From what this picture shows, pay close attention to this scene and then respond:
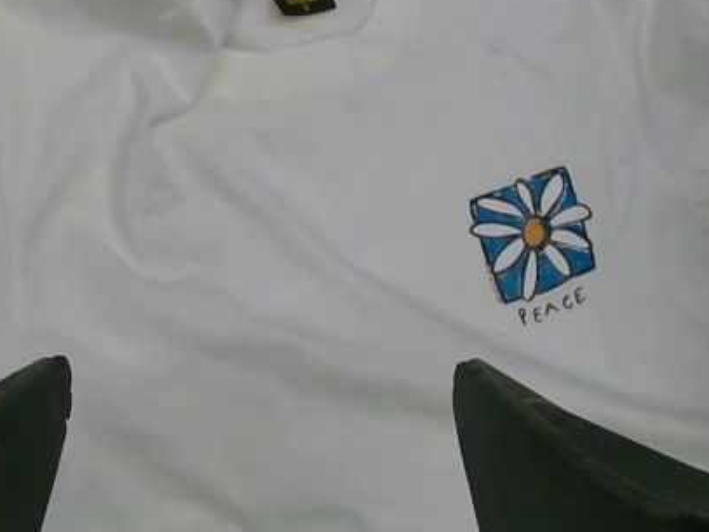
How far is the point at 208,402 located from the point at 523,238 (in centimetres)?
22.0

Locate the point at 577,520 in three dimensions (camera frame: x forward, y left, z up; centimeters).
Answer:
(8.9, -2.8, -3.3)

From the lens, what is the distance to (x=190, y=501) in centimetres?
33.0

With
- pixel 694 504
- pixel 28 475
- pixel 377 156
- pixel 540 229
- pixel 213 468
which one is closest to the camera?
pixel 694 504

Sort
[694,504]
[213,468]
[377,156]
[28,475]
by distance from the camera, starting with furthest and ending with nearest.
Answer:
[377,156] > [213,468] > [28,475] > [694,504]

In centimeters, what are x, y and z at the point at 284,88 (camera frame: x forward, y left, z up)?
(38.8, 4.0, 10.1)

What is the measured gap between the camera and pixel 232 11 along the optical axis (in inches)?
15.12

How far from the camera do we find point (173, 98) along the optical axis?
354mm

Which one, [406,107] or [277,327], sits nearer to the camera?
[277,327]

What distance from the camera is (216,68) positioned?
1.216 feet

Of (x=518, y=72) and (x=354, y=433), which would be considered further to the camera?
(x=518, y=72)

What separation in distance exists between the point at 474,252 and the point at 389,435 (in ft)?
0.40

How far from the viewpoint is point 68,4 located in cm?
33.4

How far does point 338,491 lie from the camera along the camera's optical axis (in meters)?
0.36

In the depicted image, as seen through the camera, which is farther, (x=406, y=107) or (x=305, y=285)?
(x=406, y=107)

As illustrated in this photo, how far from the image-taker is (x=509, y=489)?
115 millimetres

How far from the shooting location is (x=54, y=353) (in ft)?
1.03

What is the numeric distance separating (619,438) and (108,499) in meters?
0.28

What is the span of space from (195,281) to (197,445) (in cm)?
8.4

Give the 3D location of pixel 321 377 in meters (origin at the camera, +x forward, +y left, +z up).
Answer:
(0.365, 0.018, -0.060)

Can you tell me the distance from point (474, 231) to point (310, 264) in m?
0.11

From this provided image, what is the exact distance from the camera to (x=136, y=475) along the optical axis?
32.2cm

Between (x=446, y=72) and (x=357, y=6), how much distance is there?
6.8 centimetres
